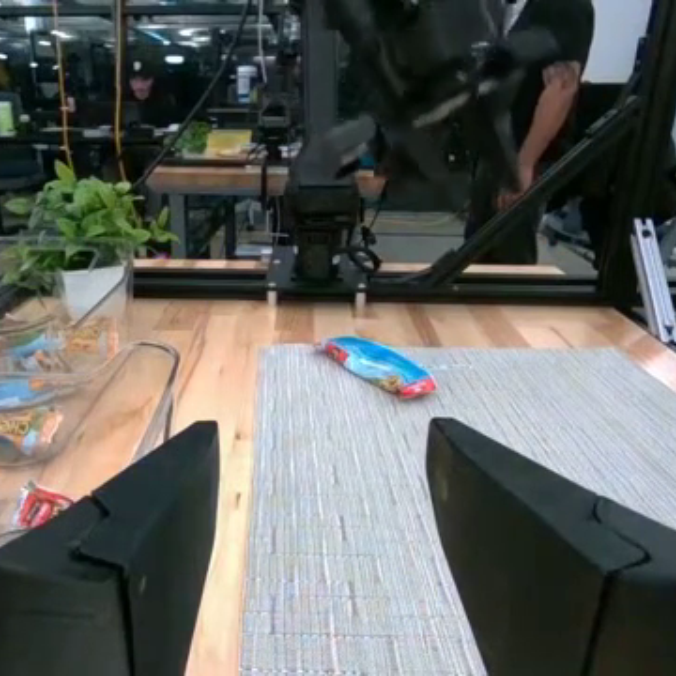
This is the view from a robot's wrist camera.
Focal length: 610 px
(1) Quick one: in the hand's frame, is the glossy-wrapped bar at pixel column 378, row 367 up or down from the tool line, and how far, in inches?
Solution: 5.9 down
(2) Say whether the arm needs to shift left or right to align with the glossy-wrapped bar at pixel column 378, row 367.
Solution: right
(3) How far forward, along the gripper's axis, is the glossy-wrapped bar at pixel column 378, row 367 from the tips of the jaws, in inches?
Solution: 16.1
